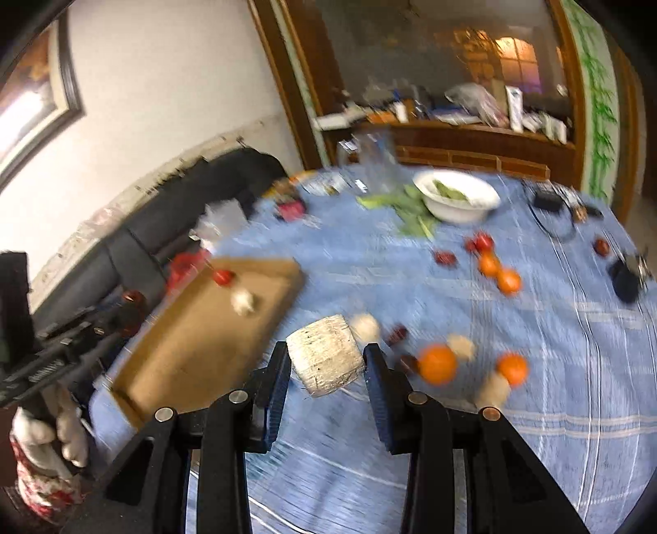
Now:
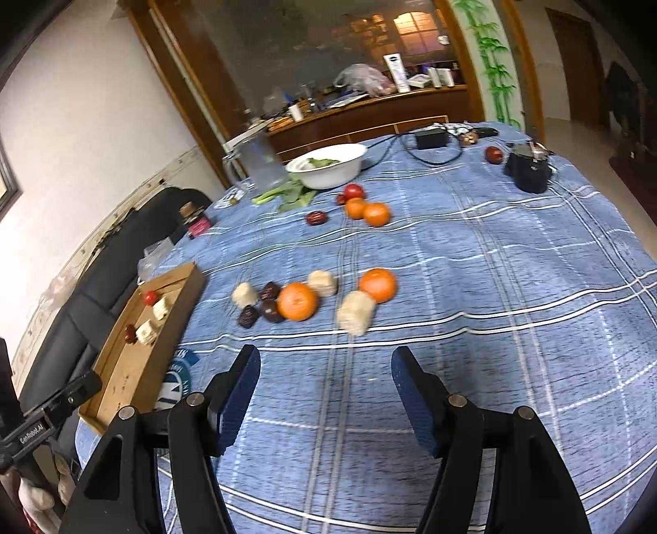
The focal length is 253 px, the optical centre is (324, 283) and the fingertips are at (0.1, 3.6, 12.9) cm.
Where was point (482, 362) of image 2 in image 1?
[564, 459]
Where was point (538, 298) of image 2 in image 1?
[609, 414]
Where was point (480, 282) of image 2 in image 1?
[579, 389]
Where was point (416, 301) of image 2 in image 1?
[533, 392]
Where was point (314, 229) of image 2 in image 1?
[442, 270]
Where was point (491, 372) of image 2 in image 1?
[567, 468]
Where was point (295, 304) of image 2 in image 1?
[438, 367]
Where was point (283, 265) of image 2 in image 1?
[409, 304]
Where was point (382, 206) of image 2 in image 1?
[516, 276]
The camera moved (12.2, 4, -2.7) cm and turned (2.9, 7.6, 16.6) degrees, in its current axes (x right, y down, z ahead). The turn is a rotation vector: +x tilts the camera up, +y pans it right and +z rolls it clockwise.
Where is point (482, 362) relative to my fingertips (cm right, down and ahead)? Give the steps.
Same point in image 1: (564, 459)
Lens distortion: too large to triangulate
Depth ~ 14.9 cm
Right of the camera ~ 11.3 cm
Down from the camera ~ 5.7 cm
From the fingertips = (right, down, depth) - fingertips = (11.3, 5.7, 14.9) - (0.1, 3.6, 12.9) = (11.2, 2.1, 2.0) cm
Between the fingers? no
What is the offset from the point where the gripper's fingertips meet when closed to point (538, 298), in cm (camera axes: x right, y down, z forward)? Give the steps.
Same point in image 1: (609, 414)
Lens distortion: too large to triangulate
Depth ~ 15.5 cm
Right of the camera ~ 18.0 cm
Down from the camera ~ 1.2 cm
From the fingertips = (right, down, depth) - fingertips = (18.0, 1.2, 15.5) - (0.1, 3.6, 12.9) = (17.9, -2.4, 2.6) cm
Between the fingers? no
